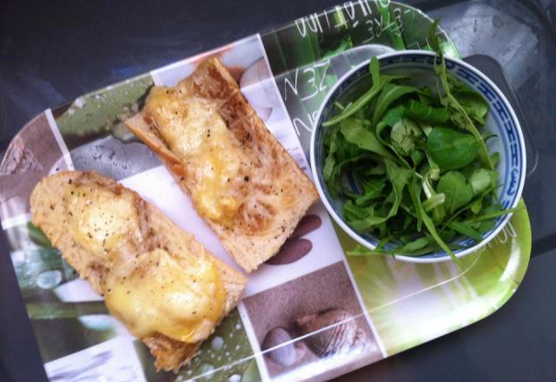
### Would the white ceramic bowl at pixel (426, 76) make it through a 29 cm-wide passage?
Yes

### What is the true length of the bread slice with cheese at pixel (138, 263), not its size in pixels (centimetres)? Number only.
14.0

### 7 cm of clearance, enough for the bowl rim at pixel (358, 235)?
No

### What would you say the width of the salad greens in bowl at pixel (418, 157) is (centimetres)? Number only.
12.7

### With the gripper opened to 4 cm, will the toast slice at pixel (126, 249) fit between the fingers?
No

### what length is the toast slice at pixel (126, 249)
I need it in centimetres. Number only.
14.1

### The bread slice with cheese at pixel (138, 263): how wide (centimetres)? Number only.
6.4

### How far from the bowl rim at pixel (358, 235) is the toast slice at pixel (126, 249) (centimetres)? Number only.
14.3

